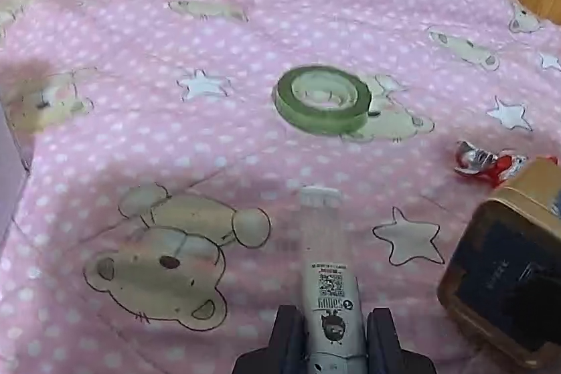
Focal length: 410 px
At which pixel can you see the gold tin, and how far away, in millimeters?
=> x=533, y=253, 107 mm
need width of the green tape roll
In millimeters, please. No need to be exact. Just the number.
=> 48
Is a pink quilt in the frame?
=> yes
